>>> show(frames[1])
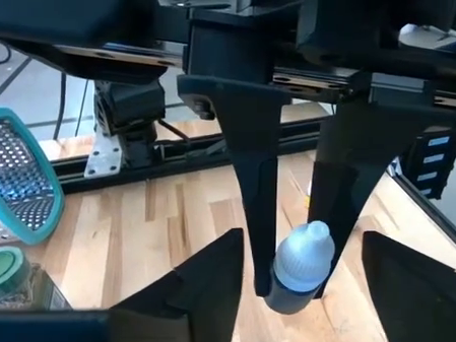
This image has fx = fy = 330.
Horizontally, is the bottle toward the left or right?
right
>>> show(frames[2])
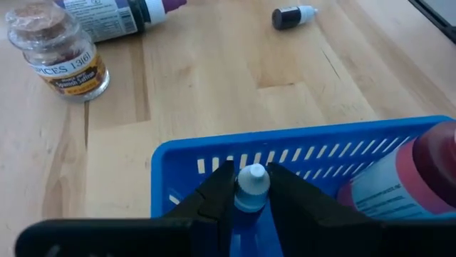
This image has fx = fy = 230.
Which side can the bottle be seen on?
left
